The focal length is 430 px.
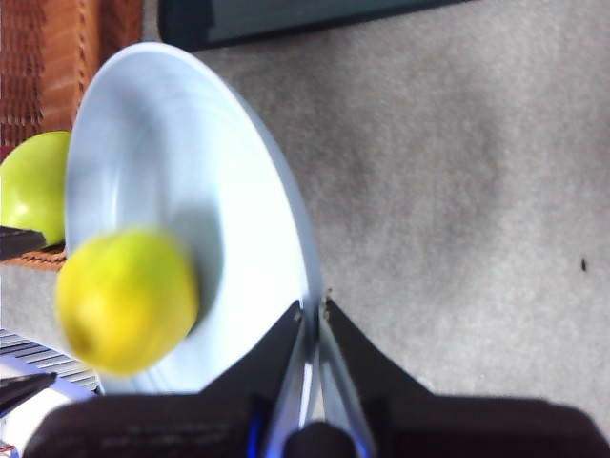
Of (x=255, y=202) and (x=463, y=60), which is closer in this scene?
(x=255, y=202)

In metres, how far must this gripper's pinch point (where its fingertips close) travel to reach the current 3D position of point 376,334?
0.12

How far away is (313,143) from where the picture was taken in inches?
10.23

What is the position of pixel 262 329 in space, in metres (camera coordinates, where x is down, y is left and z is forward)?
(0.040, 0.020, 0.168)

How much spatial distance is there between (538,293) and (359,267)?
89mm

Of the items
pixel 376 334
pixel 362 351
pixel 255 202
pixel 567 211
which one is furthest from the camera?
pixel 376 334

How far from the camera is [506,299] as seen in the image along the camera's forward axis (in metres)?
0.20

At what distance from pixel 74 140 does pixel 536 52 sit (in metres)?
0.22

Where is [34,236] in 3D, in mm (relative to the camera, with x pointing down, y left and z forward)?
(5, 153, 238)

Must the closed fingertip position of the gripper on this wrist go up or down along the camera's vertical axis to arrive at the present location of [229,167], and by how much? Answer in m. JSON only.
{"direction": "up", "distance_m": 0.054}

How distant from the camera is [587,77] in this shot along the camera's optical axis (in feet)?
0.61

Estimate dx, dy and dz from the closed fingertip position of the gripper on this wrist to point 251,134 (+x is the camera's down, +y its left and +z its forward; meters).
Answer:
(-0.057, 0.019, 0.001)

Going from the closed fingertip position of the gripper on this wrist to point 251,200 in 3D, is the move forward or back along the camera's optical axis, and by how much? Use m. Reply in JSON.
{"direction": "forward", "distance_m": 0.044}

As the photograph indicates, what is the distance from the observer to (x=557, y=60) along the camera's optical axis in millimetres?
192

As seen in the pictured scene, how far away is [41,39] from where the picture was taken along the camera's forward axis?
1.350ft

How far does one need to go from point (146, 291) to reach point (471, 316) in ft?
0.50

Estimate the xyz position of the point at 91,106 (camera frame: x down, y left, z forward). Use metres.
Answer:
(-0.056, 0.101, 0.198)

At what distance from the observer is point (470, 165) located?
211 millimetres

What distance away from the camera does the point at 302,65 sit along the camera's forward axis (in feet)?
0.86

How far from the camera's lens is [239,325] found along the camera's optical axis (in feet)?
0.60

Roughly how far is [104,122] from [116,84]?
2.8cm

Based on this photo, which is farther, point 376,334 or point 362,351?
point 376,334

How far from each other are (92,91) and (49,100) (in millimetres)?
270

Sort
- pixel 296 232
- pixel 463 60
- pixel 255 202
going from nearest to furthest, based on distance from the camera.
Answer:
pixel 296 232 < pixel 255 202 < pixel 463 60

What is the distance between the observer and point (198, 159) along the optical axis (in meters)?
0.19

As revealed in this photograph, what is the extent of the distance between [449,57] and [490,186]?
6.9 centimetres

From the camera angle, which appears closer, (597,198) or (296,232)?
(296,232)
